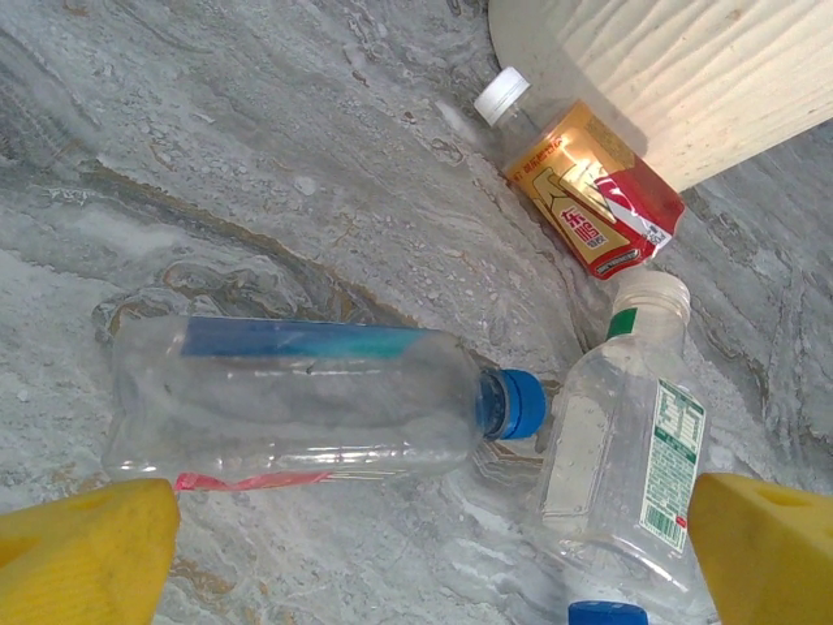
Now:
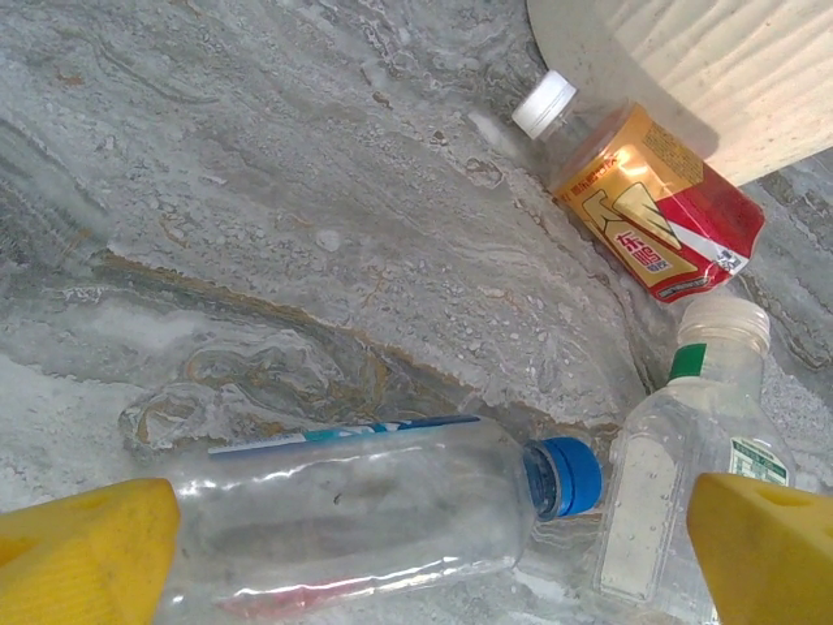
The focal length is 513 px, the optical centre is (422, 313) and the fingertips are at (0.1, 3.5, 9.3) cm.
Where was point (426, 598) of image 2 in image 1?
[379, 517]
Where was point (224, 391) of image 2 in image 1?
[198, 301]
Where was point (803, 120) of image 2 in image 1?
[714, 127]
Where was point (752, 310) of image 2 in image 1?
[676, 283]
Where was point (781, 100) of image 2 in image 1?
[696, 107]
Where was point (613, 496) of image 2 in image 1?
[555, 437]
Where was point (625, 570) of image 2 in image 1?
[565, 492]
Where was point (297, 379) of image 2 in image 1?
[268, 300]
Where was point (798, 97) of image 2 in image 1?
[709, 105]
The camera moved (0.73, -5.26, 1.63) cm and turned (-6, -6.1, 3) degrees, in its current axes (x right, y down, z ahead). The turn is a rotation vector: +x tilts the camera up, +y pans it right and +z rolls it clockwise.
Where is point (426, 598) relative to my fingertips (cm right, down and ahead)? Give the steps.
In image 1: (379, 517)
Lens distortion: small
With the camera's turn undone = (379, 517) rotated by (6, 6.1, -3) degrees = (443, 457)
Parallax in y = 457 - 598 = -141 px
Pixels from centre = 457 - 313 = 144 px
Depth = (focal length * move down - pixels from centre * move ahead) / parallax = (513 * (-5.26) - 144 * 1.63) / (-141) = (-2698.38 - 234.72) / (-141) = -2933.1 / (-141) = 20.8 cm
Right of the camera = (x - centre x) * depth / focal length = (426 - 422) * 20.8 / 513 = 0.2 cm
Down from the camera = (y - centre y) * depth / focal length = (598 - 313) * 20.8 / 513 = 11.6 cm
Offset = (right, down, depth) - fingertips = (0.2, 11.6, 20.8) - (0.1, 3.5, 9.3) = (0.1, 8.1, 11.5) cm
Between the fingers? no
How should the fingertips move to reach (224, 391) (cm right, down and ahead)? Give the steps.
In image 1: (198, 301)
Lens distortion: small
With the camera's turn undone = (198, 301) rotated by (6, 6.1, -3) degrees = (257, 258)
Parallax in y = 258 - 391 = -133 px
Pixels from centre = 258 - 313 = -55 px
Depth = (focal length * move down - pixels from centre * move ahead) / parallax = (513 * (-5.26) - (-55) * 1.63) / (-133) = (-2698.38 - (-89.65)) / (-133) = -2608.73 / (-133) = 19.6 cm
Right of the camera = (x - centre x) * depth / focal length = (224 - 422) * 19.6 / 513 = -7.6 cm
Down from the camera = (y - centre y) * depth / focal length = (391 - 313) * 19.6 / 513 = 3.0 cm
Offset = (right, down, depth) - fingertips = (-7.6, 3.0, 19.6) - (0.1, 3.5, 9.3) = (-7.7, -0.5, 10.3) cm
Between the fingers? no
